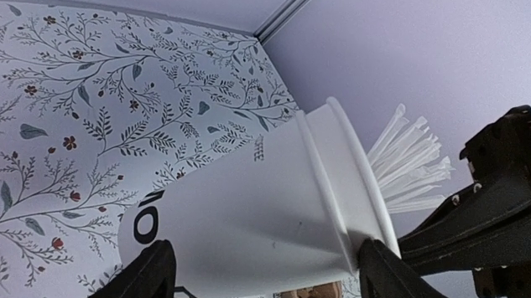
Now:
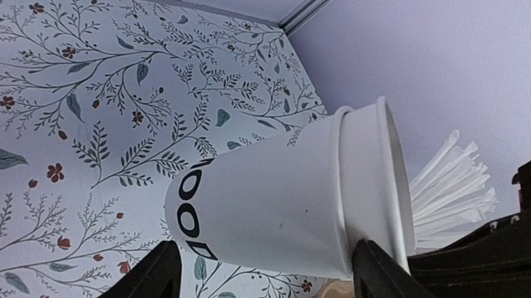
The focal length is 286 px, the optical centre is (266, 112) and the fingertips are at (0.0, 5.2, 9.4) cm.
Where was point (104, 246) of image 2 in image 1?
[107, 200]
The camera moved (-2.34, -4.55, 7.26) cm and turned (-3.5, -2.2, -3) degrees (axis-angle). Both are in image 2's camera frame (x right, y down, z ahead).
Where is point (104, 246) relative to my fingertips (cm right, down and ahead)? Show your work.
Same point in image 1: (107, 200)
Lens distortion: too large to triangulate
Depth by eye ≈ 19.7 cm
Right of the camera ≈ -13.6 cm
Down from the camera ≈ 11.4 cm
From the fingertips = (right, down, depth) - fingertips = (-13.6, 11.4, 19.7) - (0.0, 5.2, 9.4) = (-13.6, 6.2, 10.3) cm
Between the fingers? no
